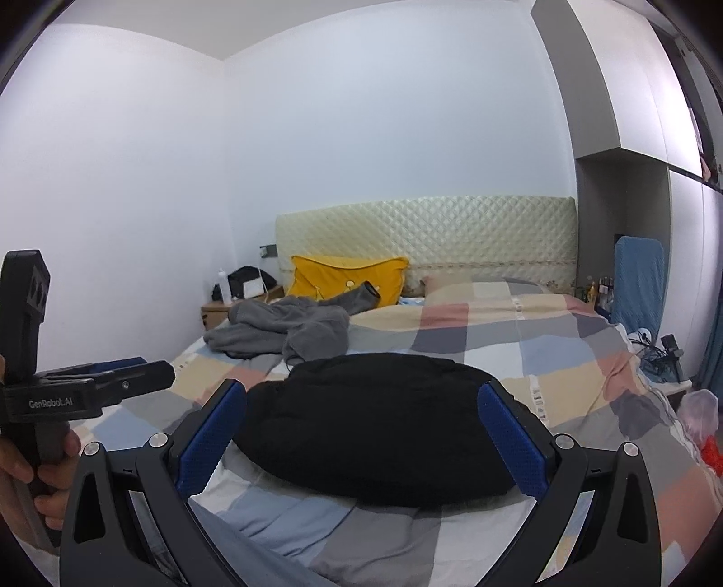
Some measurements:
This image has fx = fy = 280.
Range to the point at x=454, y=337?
0.903 m.
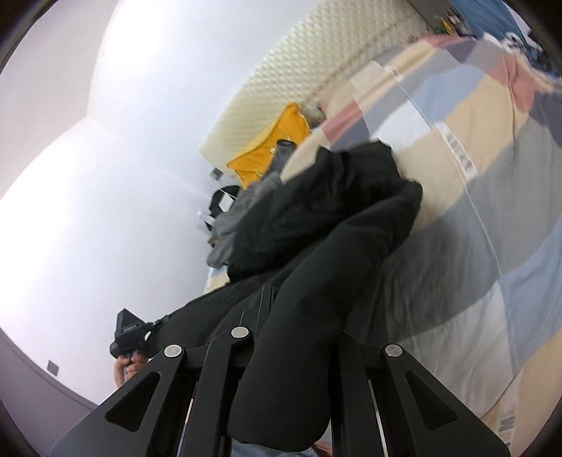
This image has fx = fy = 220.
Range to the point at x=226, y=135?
1.330 m.
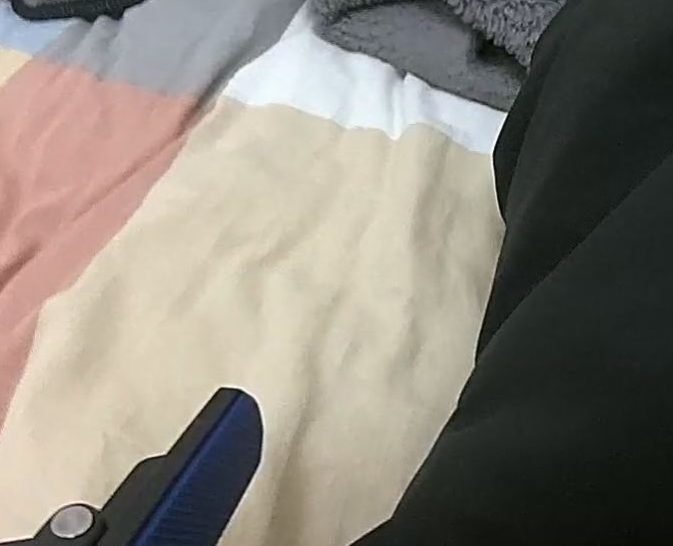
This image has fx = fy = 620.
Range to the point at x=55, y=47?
0.335 m.
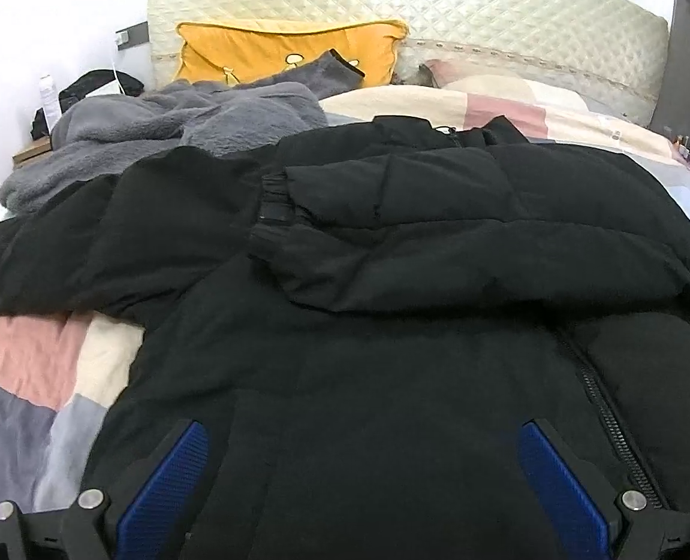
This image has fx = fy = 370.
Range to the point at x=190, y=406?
0.176 m.
